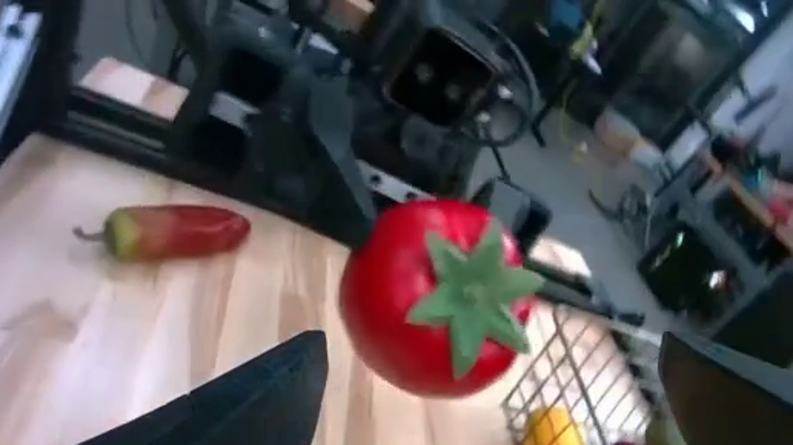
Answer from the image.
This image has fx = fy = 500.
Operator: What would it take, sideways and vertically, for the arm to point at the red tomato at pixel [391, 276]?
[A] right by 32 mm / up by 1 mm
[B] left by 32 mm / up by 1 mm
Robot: B
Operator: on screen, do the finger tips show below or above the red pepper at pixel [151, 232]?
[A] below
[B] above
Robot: A
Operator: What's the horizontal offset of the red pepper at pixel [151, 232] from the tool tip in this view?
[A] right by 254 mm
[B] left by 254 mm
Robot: B
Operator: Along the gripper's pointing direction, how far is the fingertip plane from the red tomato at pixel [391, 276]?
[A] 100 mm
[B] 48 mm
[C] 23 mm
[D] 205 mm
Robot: B
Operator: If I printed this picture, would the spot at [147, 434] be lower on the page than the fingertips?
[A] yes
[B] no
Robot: A
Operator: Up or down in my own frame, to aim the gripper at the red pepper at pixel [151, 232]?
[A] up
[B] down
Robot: B
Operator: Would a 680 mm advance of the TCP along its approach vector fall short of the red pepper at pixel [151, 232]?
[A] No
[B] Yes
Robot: A
